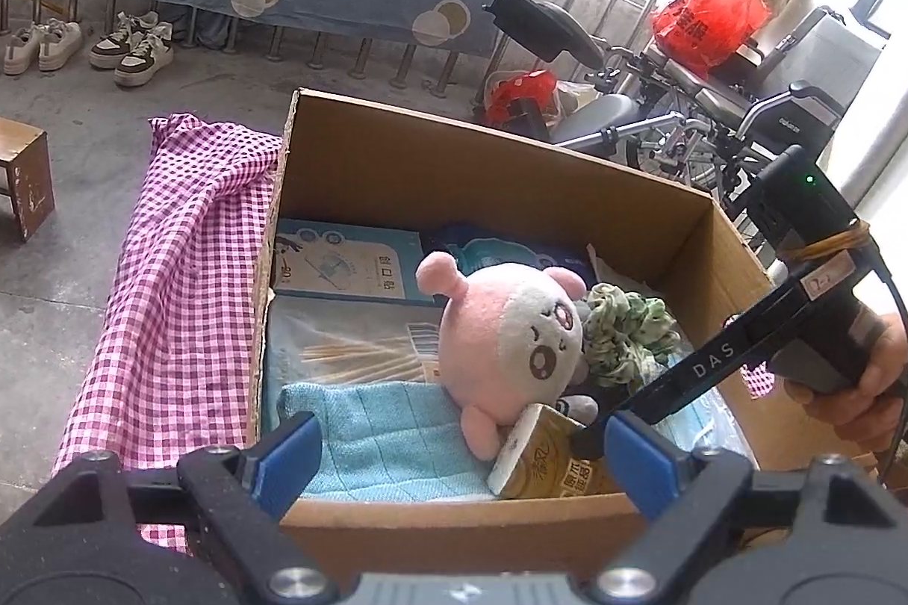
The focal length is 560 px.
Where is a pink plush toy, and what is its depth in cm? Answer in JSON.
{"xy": [510, 346], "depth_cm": 30.9}
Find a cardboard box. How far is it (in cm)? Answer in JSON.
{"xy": [356, 160], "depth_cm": 39.3}
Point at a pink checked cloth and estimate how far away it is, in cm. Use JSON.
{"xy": [166, 379], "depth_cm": 29.7}
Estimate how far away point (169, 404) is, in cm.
28.7
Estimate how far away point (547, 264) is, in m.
0.45
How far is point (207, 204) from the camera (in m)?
0.36
